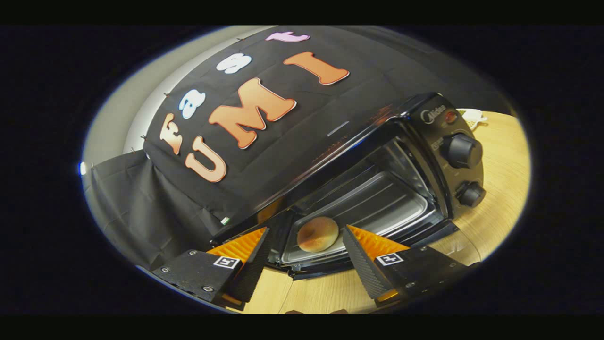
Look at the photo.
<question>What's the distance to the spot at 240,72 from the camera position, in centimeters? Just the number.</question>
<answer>57</answer>
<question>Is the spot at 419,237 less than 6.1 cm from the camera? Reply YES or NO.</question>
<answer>NO</answer>
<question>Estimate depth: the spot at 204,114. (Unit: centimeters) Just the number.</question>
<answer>69</answer>
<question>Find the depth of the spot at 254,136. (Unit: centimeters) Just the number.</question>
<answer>76</answer>
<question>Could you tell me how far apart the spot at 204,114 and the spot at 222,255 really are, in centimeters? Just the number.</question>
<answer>94</answer>
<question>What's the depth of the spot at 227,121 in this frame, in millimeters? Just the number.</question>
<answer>715</answer>
